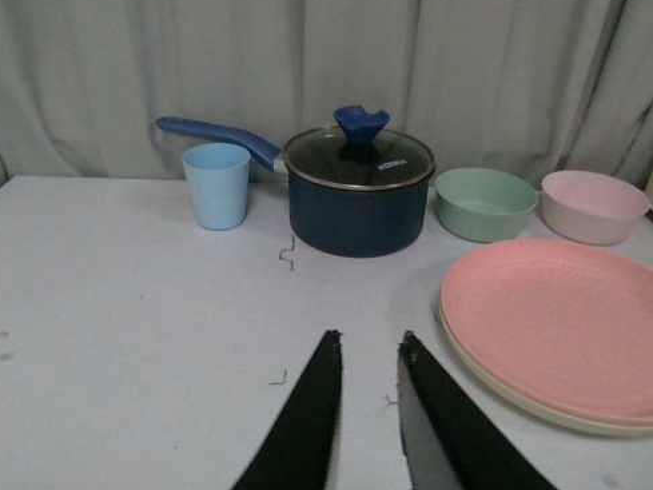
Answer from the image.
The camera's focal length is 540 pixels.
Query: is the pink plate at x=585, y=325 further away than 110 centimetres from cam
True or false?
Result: False
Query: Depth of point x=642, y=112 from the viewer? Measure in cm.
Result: Approximately 65.9 centimetres
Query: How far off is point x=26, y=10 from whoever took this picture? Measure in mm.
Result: Approximately 576 millimetres
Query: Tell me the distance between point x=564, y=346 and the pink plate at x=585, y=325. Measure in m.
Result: Approximately 0.041 metres
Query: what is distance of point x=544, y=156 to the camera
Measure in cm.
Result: Approximately 70.3 centimetres
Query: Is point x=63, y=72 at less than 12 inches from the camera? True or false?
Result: False
